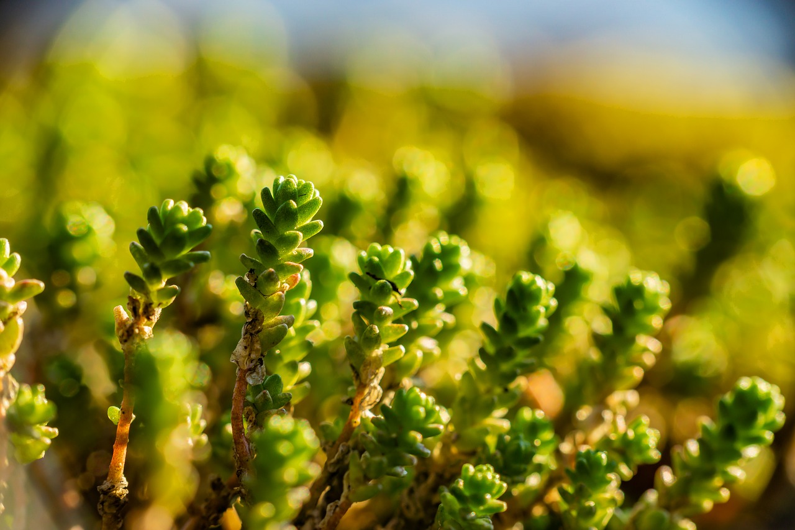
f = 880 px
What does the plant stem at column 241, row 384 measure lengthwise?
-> 0.9 inches
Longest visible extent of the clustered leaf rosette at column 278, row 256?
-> 0.9 inches
